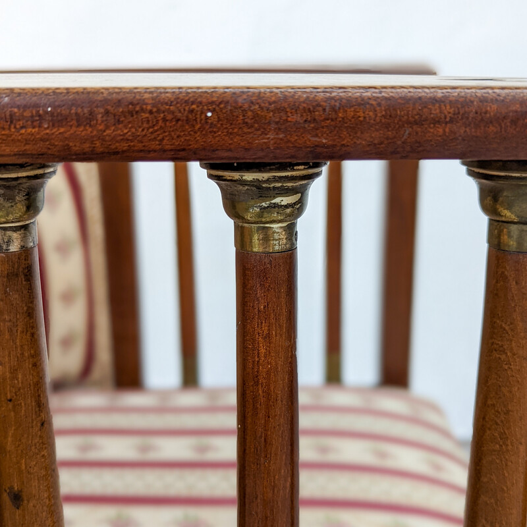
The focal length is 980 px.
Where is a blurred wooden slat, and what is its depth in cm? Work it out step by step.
Pixel: (399, 271)
Opposite edges: (395, 384), (403, 161)
Size in pixels = sqrt((403 - 395)**2 + (384 - 161)**2) = 223 px
True size ~ 22.0 cm
Distance = focal length * true size / size in pixels = 980 * 22.0 / 223 = 96.7 cm
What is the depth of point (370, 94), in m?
0.53
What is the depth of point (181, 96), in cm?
52.2
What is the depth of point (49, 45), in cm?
109.2
